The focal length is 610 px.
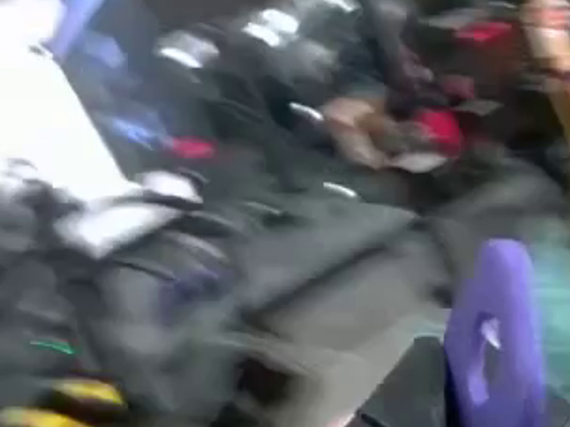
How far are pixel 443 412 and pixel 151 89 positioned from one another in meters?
0.98

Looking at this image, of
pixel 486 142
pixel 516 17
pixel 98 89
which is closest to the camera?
pixel 98 89

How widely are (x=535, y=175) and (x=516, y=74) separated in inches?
37.24

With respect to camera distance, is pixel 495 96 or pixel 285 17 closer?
pixel 495 96

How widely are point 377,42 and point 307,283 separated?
104.91 inches

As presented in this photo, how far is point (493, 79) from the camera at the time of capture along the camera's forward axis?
7.681ft

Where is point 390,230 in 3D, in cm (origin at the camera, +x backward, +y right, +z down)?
(-96.9, 17.1, 2.7)

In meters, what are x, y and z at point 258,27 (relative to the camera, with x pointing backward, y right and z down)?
(-3.330, -0.119, -0.969)

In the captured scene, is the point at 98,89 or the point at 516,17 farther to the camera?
the point at 516,17

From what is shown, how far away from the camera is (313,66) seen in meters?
3.33

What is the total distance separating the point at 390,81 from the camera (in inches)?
132.83

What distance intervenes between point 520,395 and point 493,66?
96.55 inches

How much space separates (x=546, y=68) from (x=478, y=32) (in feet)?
1.09

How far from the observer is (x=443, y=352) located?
3.63 inches

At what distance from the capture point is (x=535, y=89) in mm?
2387

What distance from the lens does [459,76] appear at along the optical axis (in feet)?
7.81

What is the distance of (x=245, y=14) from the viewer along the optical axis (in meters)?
3.37

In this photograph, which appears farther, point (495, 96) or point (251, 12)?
point (251, 12)

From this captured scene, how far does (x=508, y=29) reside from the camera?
88.13 inches

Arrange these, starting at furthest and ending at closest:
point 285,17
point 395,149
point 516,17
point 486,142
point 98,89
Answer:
1. point 285,17
2. point 395,149
3. point 486,142
4. point 516,17
5. point 98,89

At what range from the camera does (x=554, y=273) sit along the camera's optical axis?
0.43 metres

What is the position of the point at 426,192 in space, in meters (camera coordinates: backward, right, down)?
(-2.543, 0.602, -0.089)

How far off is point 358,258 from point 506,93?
1.72m
